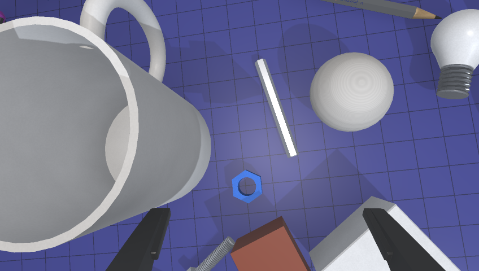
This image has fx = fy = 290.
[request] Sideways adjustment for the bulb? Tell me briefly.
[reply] That's 12cm to the right.
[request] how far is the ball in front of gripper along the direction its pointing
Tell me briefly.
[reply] Roughly 6cm ahead of the tips.
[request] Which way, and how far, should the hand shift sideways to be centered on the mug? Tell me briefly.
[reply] It's 11cm to the left.
